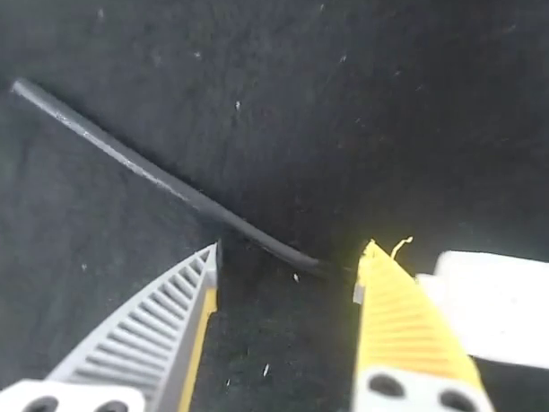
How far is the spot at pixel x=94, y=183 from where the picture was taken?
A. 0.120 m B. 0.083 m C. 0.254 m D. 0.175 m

A

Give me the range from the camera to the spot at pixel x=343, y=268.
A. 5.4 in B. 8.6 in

A

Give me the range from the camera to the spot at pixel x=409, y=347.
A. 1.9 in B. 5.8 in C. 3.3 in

C

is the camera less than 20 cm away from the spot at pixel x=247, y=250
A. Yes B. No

A

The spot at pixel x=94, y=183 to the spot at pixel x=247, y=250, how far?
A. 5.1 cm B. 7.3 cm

A

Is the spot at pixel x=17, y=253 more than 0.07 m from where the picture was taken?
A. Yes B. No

A

